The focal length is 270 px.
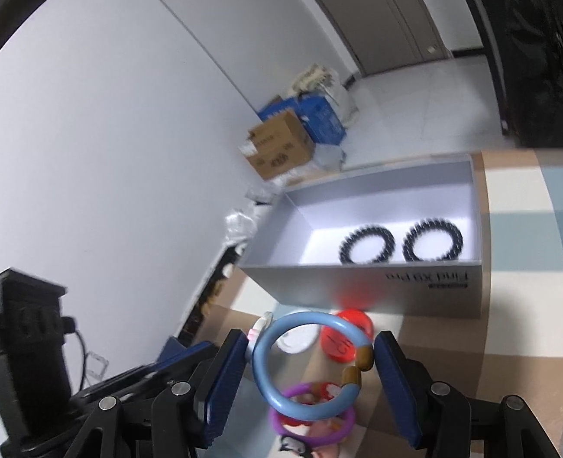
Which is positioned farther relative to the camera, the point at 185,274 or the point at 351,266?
the point at 185,274

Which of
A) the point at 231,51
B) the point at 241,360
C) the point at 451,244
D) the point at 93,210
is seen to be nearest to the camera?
the point at 241,360

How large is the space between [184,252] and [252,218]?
320mm

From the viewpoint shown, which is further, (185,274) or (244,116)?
(244,116)

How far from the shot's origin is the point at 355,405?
14.3 centimetres

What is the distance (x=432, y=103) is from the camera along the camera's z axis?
3.946ft

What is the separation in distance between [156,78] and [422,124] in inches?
48.78

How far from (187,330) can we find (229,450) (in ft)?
2.963

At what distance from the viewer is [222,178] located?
119.4cm

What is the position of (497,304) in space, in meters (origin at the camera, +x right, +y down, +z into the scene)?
(0.143, 0.046, 0.129)

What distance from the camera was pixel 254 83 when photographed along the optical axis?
53.12 inches

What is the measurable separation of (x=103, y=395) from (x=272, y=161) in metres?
1.140

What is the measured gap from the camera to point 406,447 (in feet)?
0.341

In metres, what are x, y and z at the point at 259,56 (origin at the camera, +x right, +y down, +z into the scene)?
(-0.161, -1.048, 1.376)

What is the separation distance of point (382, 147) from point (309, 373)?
1.181 m

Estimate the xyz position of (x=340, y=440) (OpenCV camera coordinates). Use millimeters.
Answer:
(35, 135, 129)

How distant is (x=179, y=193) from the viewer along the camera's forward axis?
3.413 feet

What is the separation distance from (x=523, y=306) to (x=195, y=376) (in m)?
0.191

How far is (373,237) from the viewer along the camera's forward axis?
238 millimetres

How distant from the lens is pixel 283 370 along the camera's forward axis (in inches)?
7.79

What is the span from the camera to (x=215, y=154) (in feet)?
3.825

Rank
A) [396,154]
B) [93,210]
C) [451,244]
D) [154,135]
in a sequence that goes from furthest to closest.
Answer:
[396,154]
[154,135]
[93,210]
[451,244]
